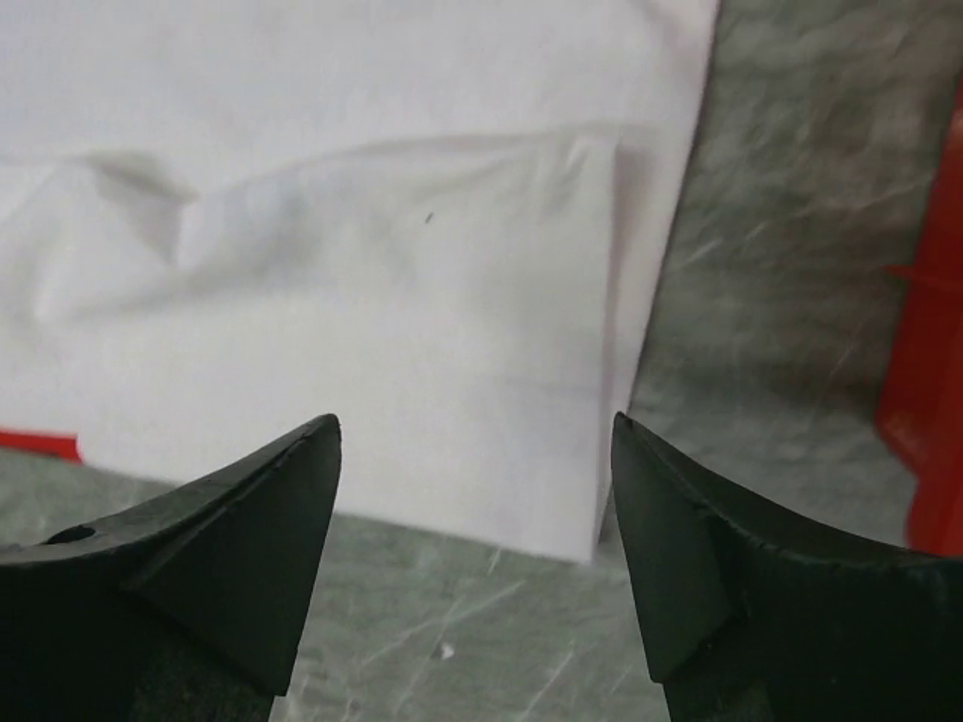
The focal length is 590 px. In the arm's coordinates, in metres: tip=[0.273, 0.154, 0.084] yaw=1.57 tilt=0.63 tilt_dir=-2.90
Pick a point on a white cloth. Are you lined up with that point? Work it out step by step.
White cloth: pixel (385, 214)
Going straight down, the gripper lands at: (517, 354)
Gap right in the picture ≈ -0.048 m
Gap up in the picture ≈ 0.051 m
Picture right, in the arm's axes = (cos(yaw), sin(yaw)) = (cos(1.57), sin(1.57)) = (0.001, 1.000)
Picture up, in the arm's axes = (-sin(yaw), cos(yaw)) = (-1.000, 0.001)
Move = gap right × picture right + gap up × picture up = -0.048 × (0.001, 1.000) + 0.051 × (-1.000, 0.001) = (-0.051, -0.048) m
Target = tip + move = (0.273, 0.154) + (-0.051, -0.048) = (0.222, 0.106) m
Length of the move = √((-0.051)² + (-0.048)²) = 0.070 m
Lined up (within 0.02 m)? 0.070 ≥ 0.02, so no
